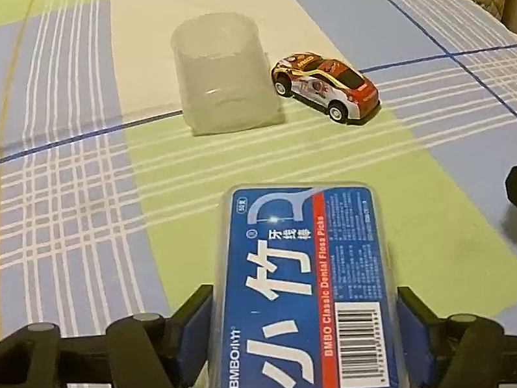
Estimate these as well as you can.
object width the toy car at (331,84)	3 centimetres
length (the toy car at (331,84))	6 centimetres
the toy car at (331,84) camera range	26 centimetres
